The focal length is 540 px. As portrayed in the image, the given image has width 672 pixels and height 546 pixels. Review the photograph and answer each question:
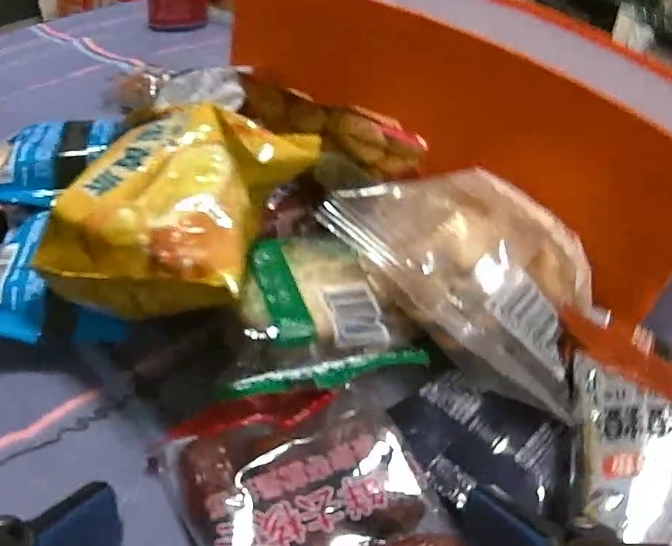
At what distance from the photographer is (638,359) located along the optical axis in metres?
0.15

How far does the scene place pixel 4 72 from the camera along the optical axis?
414 mm

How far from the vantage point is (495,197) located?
0.19m

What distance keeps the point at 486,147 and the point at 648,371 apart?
0.435ft

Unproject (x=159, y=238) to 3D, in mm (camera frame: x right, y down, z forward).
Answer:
(-46, -10, 139)

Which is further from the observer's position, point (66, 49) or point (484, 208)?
point (66, 49)

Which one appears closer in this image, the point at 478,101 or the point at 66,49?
the point at 478,101

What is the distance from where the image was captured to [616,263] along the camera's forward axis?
220mm

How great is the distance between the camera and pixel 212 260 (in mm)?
136

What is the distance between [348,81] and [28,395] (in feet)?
0.71

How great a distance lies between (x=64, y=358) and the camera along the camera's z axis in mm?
185

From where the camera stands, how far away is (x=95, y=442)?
16.1 centimetres

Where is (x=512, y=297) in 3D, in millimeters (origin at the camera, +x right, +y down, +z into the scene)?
(55, 6, 164)

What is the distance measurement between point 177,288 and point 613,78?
33.4 cm

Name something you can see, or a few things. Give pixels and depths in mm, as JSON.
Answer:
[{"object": "orange box", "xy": [486, 78], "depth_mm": 228}, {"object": "red date packet", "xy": [321, 515], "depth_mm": 125}]

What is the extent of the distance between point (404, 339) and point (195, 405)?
7.3cm

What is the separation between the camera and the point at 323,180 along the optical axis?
0.23 metres

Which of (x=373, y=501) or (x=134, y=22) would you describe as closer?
(x=373, y=501)
